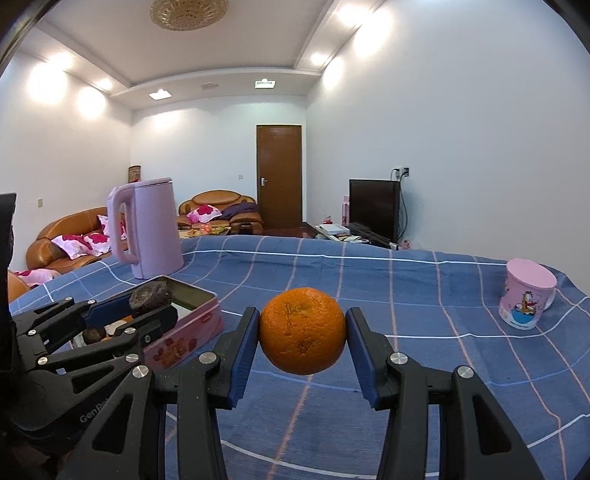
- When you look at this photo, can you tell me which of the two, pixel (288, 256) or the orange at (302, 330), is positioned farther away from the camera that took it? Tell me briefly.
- Of pixel (288, 256) and the orange at (302, 330), the one farther from the camera is pixel (288, 256).
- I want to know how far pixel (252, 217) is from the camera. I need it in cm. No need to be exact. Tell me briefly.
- The camera sees pixel (252, 217) at a depth of 342 cm.
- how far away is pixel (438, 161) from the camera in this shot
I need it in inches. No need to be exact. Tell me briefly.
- Along the camera's viewing axis, pixel (438, 161) is 48 in out.
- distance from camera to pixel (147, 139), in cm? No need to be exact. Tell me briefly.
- The distance from the camera to pixel (147, 139) is 363 cm.
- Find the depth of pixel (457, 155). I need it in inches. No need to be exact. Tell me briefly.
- Seen from the camera, pixel (457, 155) lies at a depth of 41 in.
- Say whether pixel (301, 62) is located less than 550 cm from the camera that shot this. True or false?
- True.
